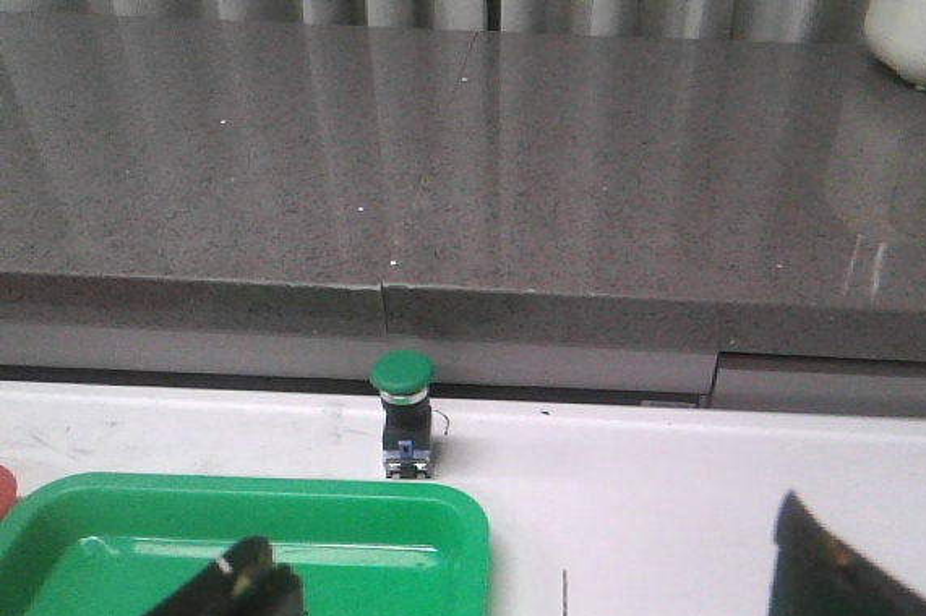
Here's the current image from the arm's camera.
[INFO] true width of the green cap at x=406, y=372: 3.7 cm
